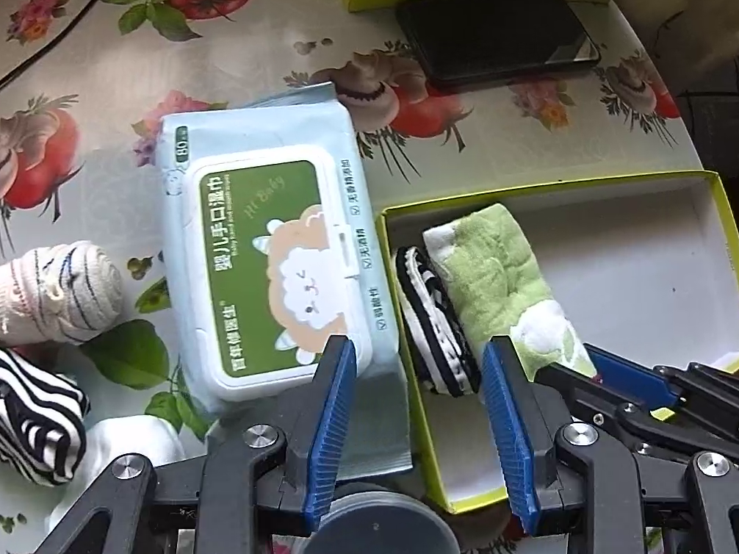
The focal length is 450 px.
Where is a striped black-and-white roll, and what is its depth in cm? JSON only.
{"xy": [433, 330], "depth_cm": 19.8}
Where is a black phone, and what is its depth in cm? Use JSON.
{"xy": [492, 36], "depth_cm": 30.7}
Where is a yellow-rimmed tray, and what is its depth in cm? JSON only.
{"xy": [731, 256], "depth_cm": 30.3}
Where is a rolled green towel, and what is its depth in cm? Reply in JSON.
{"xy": [492, 278], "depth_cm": 21.2}
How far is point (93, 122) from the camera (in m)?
0.215
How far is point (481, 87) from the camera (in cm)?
30.1
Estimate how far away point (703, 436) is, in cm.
13.3
